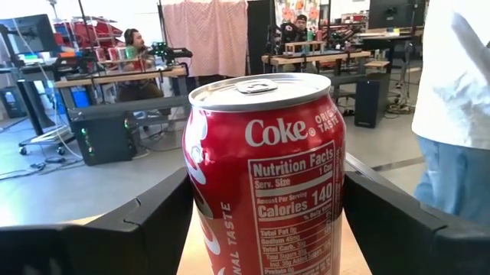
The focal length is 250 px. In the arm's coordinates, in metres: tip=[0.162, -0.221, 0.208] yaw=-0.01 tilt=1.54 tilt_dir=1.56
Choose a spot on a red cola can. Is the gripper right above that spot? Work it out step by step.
Red cola can: pixel (264, 145)
Where the gripper would land: (273, 179)
Gap right in the image ≈ -0.004 m
Gap up in the image ≈ -0.027 m, after correcting for the viewing angle (in raw pixels, the point is above the landing spot)
Image right, in the arm's axes = (cos(yaw), sin(yaw)) = (cos(-0.01), sin(-0.01)) = (1.000, -0.010)
Image up, in the arm's axes = (-sin(yaw), cos(yaw)) = (0.010, 1.000)
Move = gap right × image right + gap up × image up = -0.004 × (1.000, -0.010) + (-0.027) × (0.010, 1.000) = (-0.004, -0.027) m
New position = tip + move = (0.162, -0.221) + (-0.004, -0.027) = (0.158, -0.248) m
Length of the move = √((-0.004)² + (-0.027)²) = 0.027 m
Lined up (within 0.02 m)? 0.027 ≥ 0.02, so no
